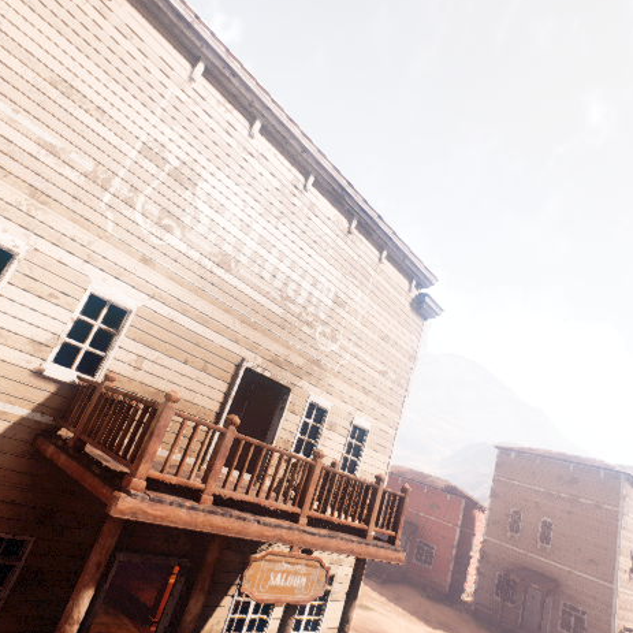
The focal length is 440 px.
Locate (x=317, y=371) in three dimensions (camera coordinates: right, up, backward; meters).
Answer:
(0.03, -1.39, -11.64)

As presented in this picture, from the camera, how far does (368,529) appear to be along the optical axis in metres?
8.14

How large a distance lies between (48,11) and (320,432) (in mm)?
10475

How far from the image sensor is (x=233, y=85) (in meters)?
9.25

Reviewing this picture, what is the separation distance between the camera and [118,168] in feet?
25.3

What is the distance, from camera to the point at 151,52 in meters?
8.03

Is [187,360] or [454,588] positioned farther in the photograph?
[454,588]

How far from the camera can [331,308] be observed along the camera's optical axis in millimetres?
11972

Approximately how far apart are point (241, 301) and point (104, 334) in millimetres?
12143

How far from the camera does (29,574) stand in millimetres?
7070

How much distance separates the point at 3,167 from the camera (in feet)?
21.2

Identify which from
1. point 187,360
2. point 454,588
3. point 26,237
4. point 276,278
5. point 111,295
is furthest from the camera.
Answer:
point 454,588

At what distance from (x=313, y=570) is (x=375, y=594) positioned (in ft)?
80.3

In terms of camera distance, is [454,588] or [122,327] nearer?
[122,327]

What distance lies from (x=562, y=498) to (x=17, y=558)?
30.9 metres

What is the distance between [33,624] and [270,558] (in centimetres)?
413

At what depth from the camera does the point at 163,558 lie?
857 cm

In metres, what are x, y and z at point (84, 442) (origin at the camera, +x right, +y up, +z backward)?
(-3.32, -1.77, -6.35)

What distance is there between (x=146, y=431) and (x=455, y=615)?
30601mm

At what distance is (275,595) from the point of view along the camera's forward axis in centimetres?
640

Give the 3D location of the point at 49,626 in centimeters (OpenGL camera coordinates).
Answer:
(-426, -492, -732)

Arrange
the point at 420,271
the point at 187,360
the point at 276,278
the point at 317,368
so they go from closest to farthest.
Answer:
the point at 187,360, the point at 276,278, the point at 317,368, the point at 420,271

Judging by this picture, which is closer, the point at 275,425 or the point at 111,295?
the point at 111,295
